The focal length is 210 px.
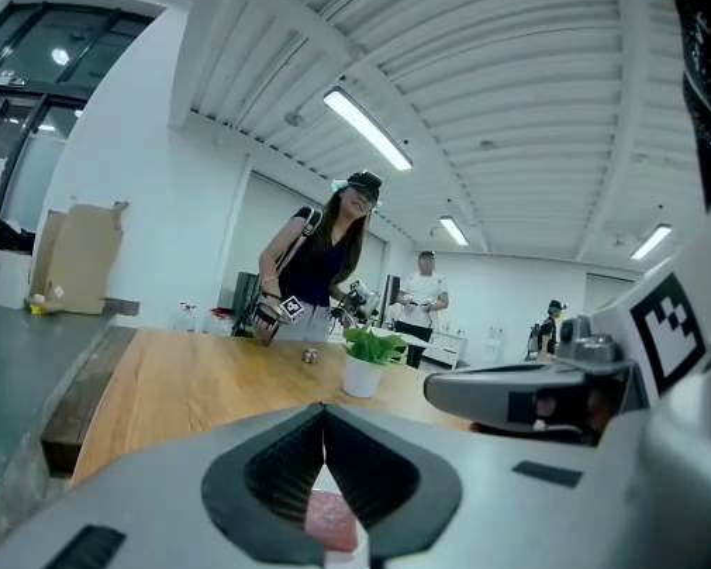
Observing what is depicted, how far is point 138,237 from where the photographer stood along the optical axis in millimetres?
1677

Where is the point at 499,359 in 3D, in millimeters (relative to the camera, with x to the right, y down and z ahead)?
(2936, 1461, 3824)

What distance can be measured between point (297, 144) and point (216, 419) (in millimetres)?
3285

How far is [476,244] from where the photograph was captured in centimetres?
443.5

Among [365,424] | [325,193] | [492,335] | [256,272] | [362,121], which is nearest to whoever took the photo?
[365,424]

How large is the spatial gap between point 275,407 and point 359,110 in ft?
6.94

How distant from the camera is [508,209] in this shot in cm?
303.2

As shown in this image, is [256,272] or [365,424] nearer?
[365,424]

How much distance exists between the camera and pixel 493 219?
343.1cm

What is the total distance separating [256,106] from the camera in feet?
6.35

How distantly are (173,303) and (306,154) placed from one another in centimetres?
275.9

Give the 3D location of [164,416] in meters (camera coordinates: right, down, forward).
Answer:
(-0.275, 0.194, 0.202)

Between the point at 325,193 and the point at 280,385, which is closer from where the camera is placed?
the point at 280,385

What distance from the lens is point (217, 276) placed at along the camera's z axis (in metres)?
2.41

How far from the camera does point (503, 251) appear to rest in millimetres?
4182

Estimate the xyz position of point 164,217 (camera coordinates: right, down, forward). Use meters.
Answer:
(-2.236, -0.849, 1.878)

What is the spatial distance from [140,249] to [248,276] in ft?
4.51

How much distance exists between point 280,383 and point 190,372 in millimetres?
207

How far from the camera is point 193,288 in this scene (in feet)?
7.22

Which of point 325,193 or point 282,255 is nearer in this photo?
point 282,255

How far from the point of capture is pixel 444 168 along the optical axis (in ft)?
7.63

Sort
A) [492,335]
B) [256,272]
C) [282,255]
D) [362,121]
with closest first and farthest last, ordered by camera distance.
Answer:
[282,255] → [362,121] → [256,272] → [492,335]

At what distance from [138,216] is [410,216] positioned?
438.0 centimetres
